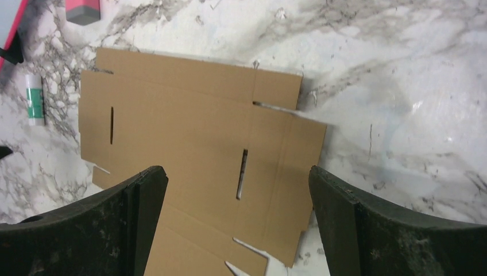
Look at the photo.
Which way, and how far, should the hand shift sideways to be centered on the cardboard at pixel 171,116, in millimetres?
That's 75 millimetres left.
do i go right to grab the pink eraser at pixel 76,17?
No
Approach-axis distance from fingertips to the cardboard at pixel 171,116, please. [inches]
4.4 inches in the pointing direction.
